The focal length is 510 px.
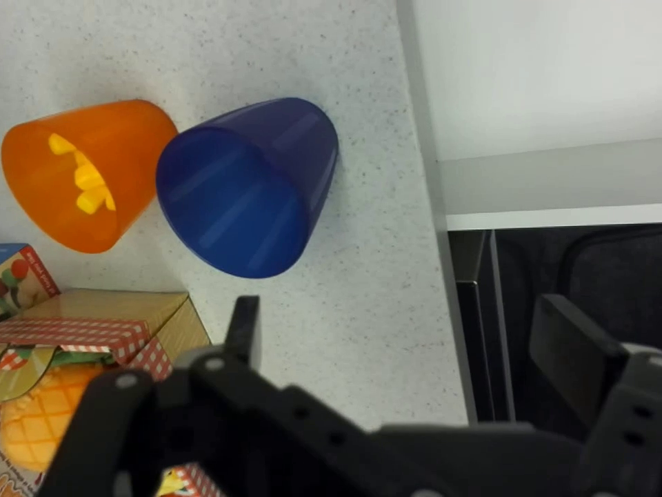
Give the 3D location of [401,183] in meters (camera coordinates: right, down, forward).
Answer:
(0.038, -0.035, 0.275)

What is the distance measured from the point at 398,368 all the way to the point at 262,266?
6.16 inches

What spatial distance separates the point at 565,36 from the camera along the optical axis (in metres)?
0.35

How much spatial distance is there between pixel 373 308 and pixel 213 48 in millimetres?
185

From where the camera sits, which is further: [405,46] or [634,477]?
[405,46]

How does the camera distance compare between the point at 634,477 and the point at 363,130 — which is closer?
the point at 634,477

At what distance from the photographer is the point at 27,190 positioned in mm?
275

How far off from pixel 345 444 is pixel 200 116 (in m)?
0.25

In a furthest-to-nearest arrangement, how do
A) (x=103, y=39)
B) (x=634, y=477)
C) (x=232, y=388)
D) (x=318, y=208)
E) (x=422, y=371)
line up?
(x=422, y=371)
(x=103, y=39)
(x=318, y=208)
(x=232, y=388)
(x=634, y=477)

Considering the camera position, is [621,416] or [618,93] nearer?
[621,416]

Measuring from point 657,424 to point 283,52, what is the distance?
22.4cm

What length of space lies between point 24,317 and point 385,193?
30.8 cm

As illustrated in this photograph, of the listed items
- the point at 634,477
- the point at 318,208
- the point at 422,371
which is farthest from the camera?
the point at 422,371

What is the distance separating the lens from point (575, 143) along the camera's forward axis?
1.252ft

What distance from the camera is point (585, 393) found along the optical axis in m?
0.14

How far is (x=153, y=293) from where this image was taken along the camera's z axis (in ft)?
1.32

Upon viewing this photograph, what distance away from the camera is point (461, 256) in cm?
39.0

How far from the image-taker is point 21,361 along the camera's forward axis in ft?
1.05

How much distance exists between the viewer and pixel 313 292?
0.34 m

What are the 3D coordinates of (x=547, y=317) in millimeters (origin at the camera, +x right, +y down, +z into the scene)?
(64, 21, 155)

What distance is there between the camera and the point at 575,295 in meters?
1.20

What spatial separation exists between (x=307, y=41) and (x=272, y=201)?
0.276 feet

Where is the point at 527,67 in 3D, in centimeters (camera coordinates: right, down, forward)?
(13.7, -12.7, 36.7)
